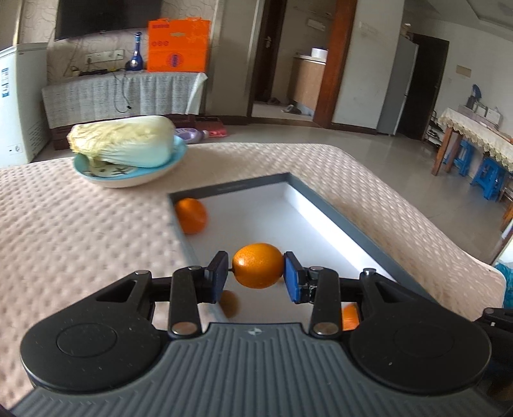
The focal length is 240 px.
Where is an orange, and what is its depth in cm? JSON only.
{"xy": [257, 266], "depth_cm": 13.0}
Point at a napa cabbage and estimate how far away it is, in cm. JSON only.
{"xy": [123, 140], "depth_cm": 31.3}
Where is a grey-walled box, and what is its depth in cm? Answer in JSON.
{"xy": [344, 222], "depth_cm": 25.9}
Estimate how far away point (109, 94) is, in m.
1.254
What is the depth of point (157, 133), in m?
0.327
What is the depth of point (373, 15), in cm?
179.9
